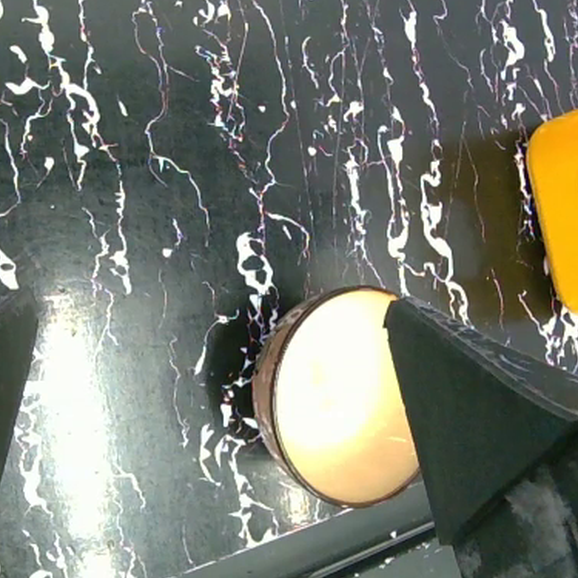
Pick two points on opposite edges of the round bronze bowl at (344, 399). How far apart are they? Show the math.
Real size ≈ 12.1 cm
Opposite edges: (317, 296), (344, 505)
Apparent size = √((344 − 317)² + (505 − 296)²) = 211 px
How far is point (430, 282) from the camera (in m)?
0.476
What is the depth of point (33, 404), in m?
0.338
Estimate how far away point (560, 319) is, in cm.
53.8
